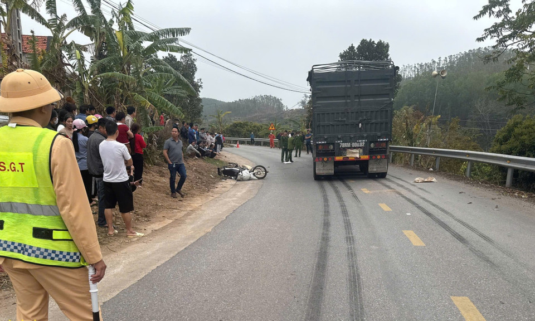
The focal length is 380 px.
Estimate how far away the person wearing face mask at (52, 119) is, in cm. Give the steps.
Opposite edges: (55, 110), (48, 128)
Real size ≈ 33.8 cm
Size in the image = √((55 - 48)² + (128 - 110)²) = 19 px
Distance = focal length · real size / size in the image = 380 · 33.8 / 19 = 676.0 cm
